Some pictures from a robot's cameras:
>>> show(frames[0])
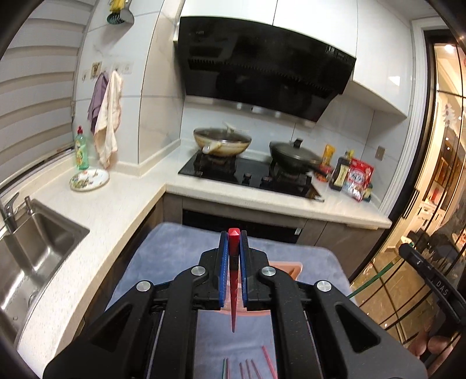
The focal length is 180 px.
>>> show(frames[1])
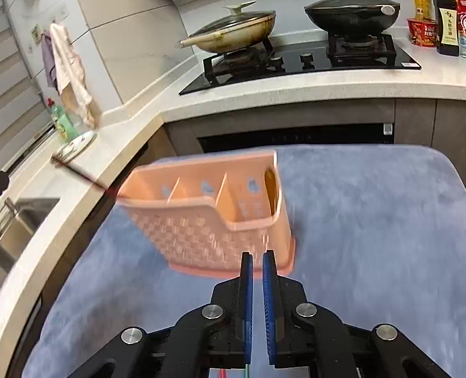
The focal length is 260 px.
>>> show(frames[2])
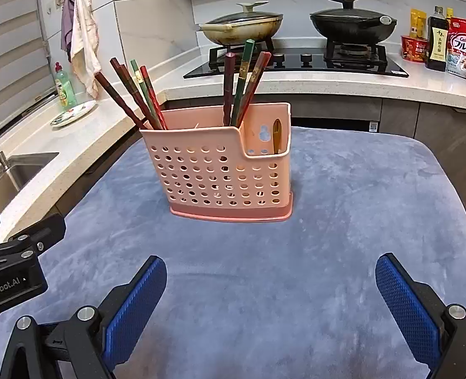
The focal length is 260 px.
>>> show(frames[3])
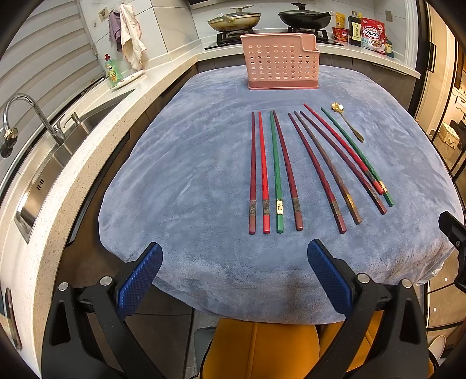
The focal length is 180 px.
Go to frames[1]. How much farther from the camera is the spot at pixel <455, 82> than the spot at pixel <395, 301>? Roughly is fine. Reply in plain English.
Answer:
My estimate is 19 cm.
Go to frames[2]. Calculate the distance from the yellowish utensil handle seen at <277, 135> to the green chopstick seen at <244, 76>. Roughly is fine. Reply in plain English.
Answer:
roughly 12 cm
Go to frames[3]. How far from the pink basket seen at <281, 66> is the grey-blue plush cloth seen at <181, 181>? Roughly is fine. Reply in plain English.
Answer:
Roughly 35 cm in a straight line.
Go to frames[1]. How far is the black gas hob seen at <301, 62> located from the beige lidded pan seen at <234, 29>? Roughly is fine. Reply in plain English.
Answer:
~24 cm
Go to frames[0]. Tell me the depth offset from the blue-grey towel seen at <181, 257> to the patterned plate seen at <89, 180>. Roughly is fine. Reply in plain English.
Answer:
About 11 cm further away.
